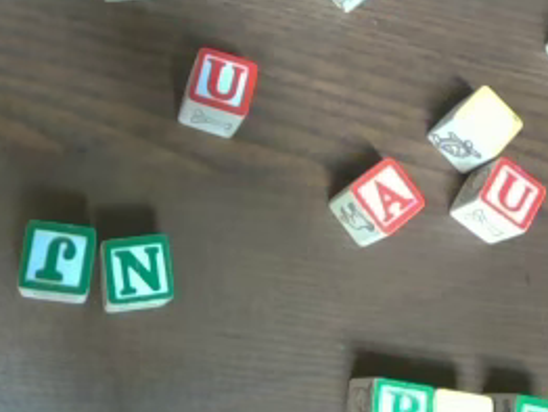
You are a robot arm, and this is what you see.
- Camera-to-red-lettered cube at <381, 201> range? Use cm. Digits only.
= 33
- Before I pick it up, is the red-lettered cube at <381, 201> wider than 9 cm?
= no
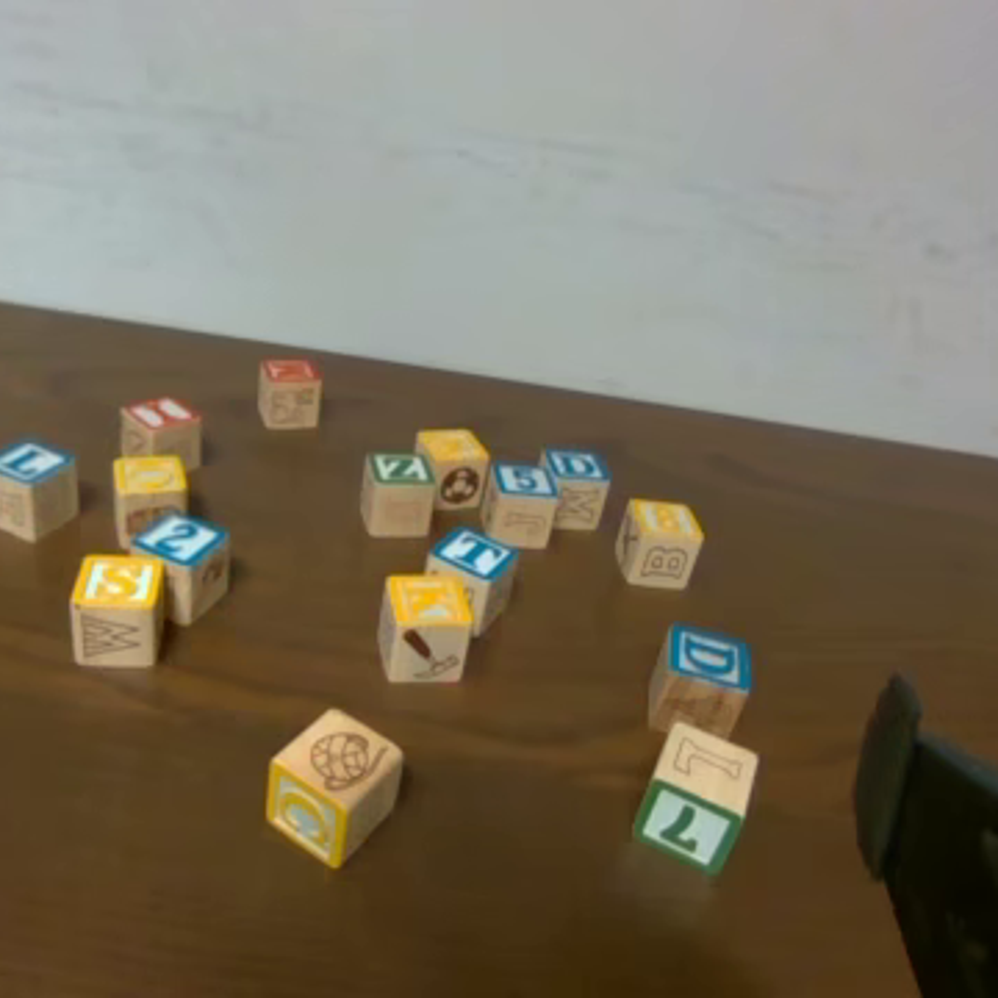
- Camera-to-skewed yellow cube at <336, 766> range? Use cm. Digits only.
= 27
- Before I pick it up, is the skewed yellow cube at <336, 766> wider than 2 cm?
= yes
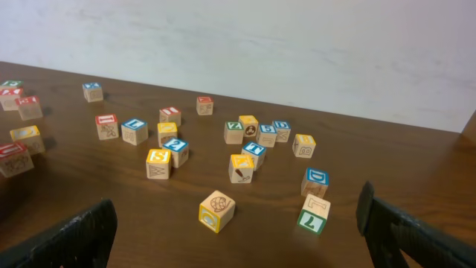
- Camera-to-skewed yellow cube at <158, 163> range? Use cm. Digits only.
= 32
